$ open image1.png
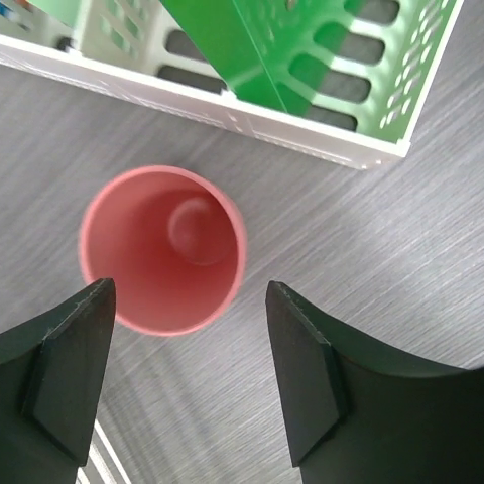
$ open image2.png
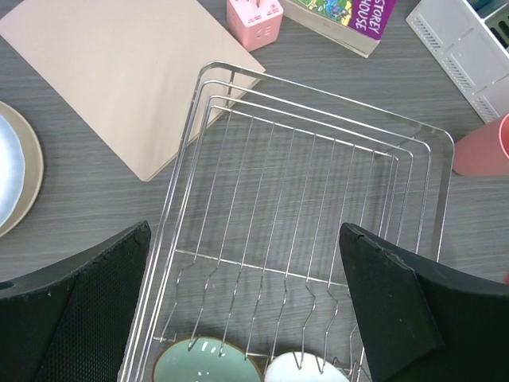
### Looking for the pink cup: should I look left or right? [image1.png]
left

